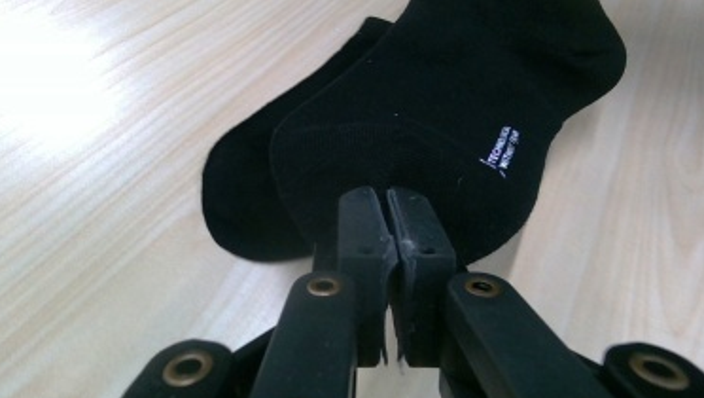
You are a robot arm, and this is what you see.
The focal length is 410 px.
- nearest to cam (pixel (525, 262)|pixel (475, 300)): pixel (475, 300)
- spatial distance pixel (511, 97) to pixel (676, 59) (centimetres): 18.8
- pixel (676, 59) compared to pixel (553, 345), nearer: pixel (553, 345)
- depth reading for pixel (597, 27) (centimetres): 19.8
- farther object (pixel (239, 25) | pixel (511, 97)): pixel (239, 25)
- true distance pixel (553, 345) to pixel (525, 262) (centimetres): 12.9
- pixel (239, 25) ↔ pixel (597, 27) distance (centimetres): 19.3
